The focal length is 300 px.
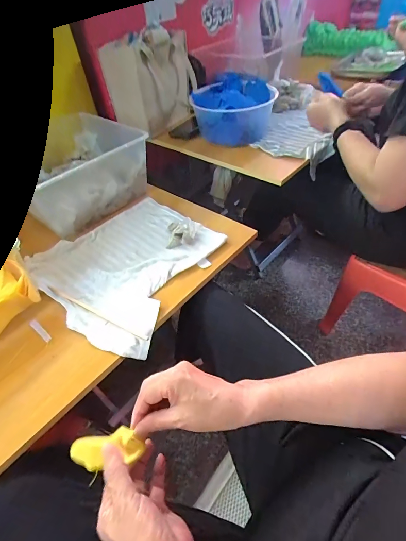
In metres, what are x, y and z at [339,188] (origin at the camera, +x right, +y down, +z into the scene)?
(0.421, -0.253, 0.912)

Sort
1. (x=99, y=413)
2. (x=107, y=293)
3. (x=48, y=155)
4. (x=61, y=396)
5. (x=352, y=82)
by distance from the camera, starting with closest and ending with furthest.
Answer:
(x=61, y=396) → (x=107, y=293) → (x=99, y=413) → (x=48, y=155) → (x=352, y=82)

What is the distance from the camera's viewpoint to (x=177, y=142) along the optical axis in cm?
86.0

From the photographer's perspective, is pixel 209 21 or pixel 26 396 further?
pixel 209 21

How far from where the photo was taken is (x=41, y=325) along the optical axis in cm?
49.5

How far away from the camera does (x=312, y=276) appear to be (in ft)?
3.830

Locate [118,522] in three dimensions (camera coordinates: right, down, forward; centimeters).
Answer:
(-7.6, 22.7, 26.7)

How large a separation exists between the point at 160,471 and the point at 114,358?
0.163 meters

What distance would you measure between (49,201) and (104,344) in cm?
31.1

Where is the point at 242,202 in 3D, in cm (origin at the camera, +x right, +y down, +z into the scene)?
(14.2, -24.6, 106.8)

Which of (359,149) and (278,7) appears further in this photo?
(278,7)

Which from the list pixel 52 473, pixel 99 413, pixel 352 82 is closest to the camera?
pixel 52 473

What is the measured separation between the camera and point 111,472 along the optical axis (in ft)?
0.949

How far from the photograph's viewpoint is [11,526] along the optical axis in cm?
60.0

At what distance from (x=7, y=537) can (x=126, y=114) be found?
3.382 ft

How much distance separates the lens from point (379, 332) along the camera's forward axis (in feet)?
3.197

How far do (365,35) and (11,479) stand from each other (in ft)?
6.668

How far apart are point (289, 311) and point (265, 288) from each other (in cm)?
12.8

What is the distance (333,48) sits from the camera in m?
1.728

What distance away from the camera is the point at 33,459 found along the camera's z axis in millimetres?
680

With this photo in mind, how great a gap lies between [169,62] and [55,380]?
852 mm

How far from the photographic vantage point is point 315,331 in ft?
3.300

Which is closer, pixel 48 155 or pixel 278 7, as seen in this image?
pixel 48 155
